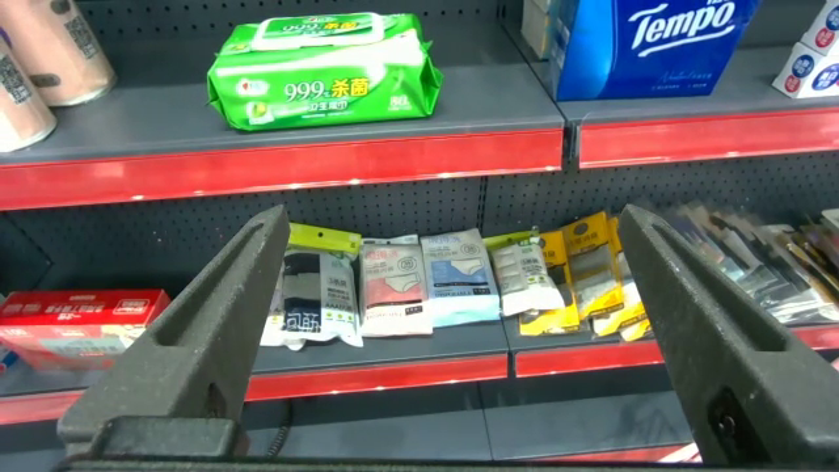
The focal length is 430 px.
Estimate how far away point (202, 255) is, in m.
0.839
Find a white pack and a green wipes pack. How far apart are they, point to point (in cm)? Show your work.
White pack: pixel (395, 295), depth ≈ 73.8 cm
Green wipes pack: pixel (333, 70), depth ≈ 36.6 cm
Gap in the image plane ≈ 24.7 cm
Depth gap = 73.8 − 36.6 = 37.2 cm
Straight-line distance = √(gap in the image plane² + depth gap²) = √(24.7² + 37.2²) = 44.7 cm
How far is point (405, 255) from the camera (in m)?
0.796
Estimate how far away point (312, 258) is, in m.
0.768
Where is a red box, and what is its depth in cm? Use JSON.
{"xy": [68, 329], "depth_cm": 62.6}
